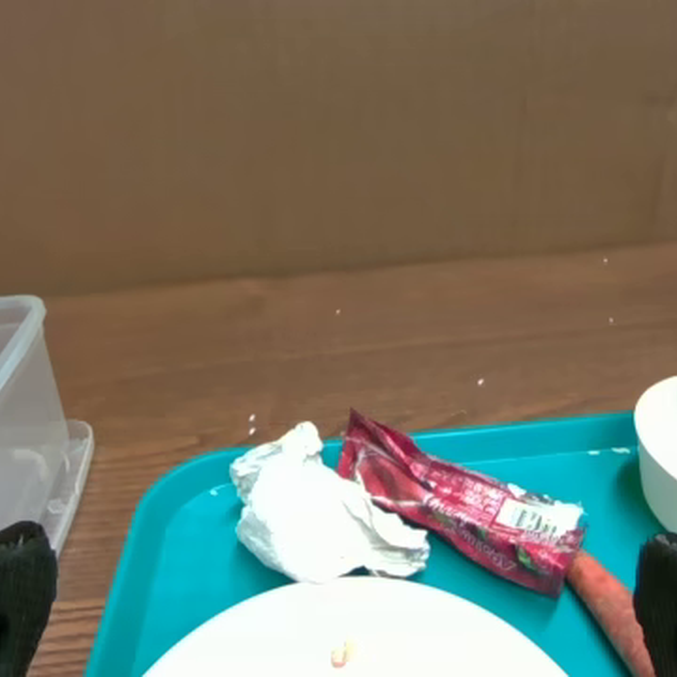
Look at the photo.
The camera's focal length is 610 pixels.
Prompt: Would turning the camera right reduce the error in centring the red wrapper? Answer in JSON.
Response: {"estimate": "yes"}

Prompt: Would someone who claims the red wrapper lies left of the image centre be mistaken? Answer in JSON.
Response: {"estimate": "yes"}

